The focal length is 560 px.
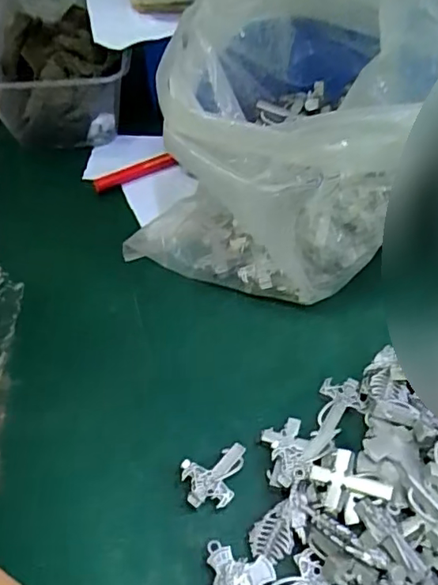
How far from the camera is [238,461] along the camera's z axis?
0.251 metres

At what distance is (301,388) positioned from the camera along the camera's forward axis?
28.1cm

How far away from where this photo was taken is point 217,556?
221mm

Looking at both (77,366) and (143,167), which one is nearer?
(77,366)

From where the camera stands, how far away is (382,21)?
9.73 inches

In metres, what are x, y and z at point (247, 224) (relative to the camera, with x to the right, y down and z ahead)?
(0.015, -0.036, 0.301)

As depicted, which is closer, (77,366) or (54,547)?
(54,547)

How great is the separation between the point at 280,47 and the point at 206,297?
0.145 meters

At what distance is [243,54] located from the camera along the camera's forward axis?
0.314 metres

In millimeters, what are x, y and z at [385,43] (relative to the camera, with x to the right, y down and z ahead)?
(73, -109, 253)

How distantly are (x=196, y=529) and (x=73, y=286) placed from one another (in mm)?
177

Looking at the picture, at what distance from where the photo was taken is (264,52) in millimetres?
315

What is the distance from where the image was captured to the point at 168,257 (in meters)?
0.338

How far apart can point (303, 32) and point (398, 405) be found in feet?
0.705

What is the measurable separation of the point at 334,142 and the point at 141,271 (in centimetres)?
14.6

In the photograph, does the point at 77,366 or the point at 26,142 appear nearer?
the point at 77,366

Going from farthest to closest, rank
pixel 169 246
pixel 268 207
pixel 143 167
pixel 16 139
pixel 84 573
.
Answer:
pixel 16 139 > pixel 143 167 > pixel 169 246 > pixel 268 207 > pixel 84 573

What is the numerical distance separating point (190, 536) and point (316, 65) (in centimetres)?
27.7

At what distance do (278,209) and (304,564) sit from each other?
163mm

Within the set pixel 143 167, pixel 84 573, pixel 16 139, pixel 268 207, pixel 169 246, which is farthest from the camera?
pixel 16 139

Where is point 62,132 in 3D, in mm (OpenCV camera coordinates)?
(-118, -120, 431)

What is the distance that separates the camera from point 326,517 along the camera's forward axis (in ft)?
0.717

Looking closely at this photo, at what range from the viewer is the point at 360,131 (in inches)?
9.94
